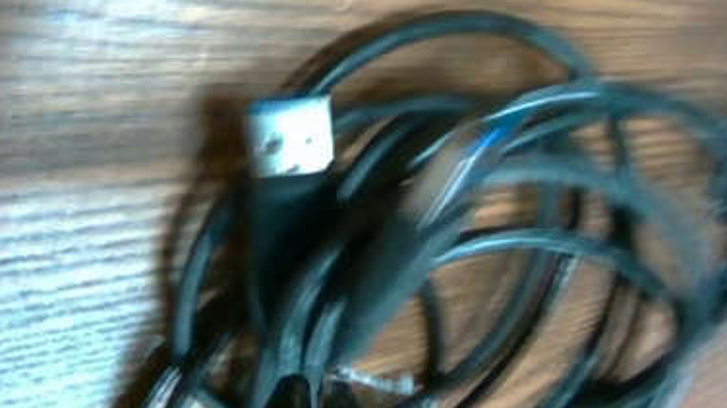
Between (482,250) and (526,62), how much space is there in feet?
0.155

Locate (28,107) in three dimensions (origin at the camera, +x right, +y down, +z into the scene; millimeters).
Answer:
(-54, -16, 98)

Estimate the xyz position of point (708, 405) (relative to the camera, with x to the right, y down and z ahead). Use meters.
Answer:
(0.161, 0.094, 0.306)

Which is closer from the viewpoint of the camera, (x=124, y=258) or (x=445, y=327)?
(x=124, y=258)

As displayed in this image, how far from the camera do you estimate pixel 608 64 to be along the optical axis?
171 mm

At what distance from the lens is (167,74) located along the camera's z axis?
0.355 feet

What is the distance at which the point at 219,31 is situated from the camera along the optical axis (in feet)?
0.362

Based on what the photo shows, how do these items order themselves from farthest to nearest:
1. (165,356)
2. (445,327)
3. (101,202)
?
(445,327)
(165,356)
(101,202)

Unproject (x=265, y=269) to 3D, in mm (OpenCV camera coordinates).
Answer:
(-20, 13, 124)

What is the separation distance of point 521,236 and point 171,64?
98 millimetres

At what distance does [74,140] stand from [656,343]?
21.8cm

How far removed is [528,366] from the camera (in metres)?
0.204

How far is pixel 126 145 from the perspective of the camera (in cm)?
10.9

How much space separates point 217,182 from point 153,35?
31 mm

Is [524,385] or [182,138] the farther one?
[524,385]

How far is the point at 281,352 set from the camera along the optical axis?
124 mm

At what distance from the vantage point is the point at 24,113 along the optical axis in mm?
98

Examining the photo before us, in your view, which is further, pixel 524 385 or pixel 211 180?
pixel 524 385

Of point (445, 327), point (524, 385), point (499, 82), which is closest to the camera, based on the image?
point (499, 82)

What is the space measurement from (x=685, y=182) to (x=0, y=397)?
0.670ft

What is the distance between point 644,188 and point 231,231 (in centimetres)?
13.7

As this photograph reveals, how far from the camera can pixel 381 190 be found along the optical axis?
129 mm

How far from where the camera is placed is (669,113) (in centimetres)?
19.0
